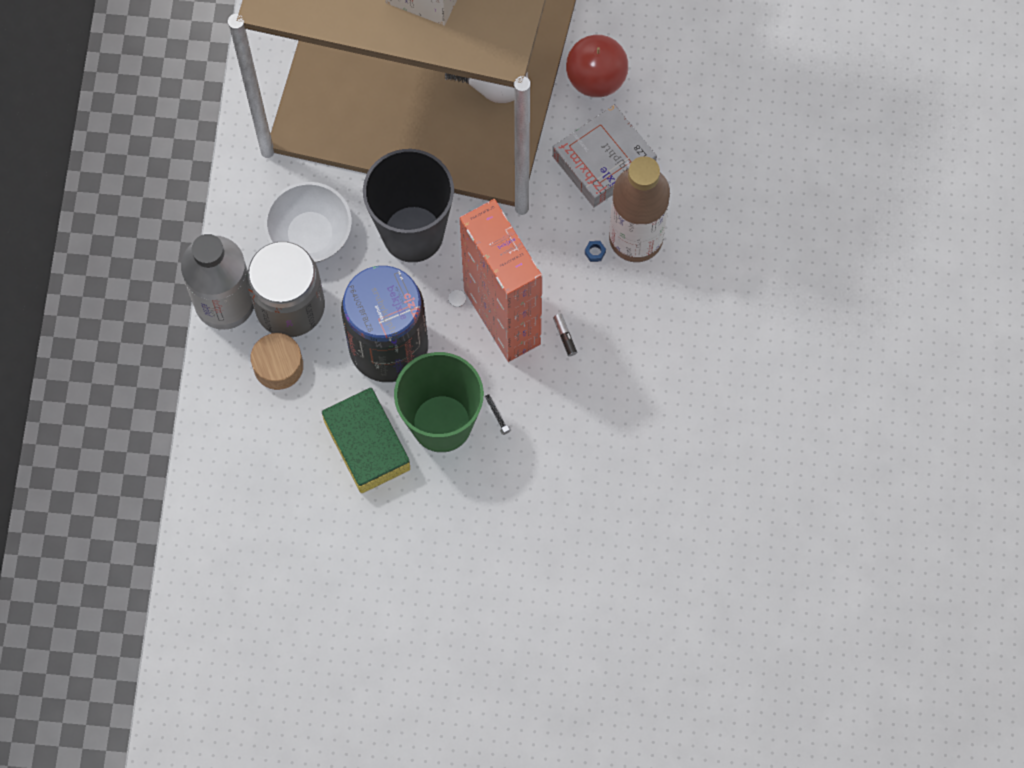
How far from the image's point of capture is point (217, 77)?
3.27 metres

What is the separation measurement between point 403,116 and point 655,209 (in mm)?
314

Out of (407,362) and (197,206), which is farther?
(197,206)

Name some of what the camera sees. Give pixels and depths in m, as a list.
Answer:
- cup (439, 400): 2.369 m

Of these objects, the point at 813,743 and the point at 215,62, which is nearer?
the point at 813,743

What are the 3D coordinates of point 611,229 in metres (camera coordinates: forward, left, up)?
(2.389, -0.100, 0.155)

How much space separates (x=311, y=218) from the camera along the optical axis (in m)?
2.43

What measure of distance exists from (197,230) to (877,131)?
42.85 inches

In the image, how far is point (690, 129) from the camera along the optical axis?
2.47m

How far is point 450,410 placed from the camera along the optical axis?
2.37 m

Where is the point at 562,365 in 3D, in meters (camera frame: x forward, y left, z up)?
(2.385, -0.051, 0.019)

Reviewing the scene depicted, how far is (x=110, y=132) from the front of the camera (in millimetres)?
3246

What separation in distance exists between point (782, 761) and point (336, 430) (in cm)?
53.6

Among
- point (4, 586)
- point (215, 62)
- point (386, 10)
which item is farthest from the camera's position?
point (215, 62)

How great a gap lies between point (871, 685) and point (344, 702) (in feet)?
1.66

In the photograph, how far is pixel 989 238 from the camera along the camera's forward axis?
7.965 feet

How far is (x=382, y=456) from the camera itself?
91.35 inches

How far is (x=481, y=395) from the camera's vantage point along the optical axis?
2278 millimetres
